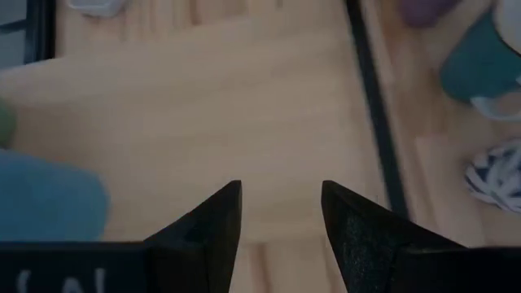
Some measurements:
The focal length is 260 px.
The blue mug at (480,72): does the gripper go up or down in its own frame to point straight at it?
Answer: up
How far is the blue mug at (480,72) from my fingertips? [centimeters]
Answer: 29.0
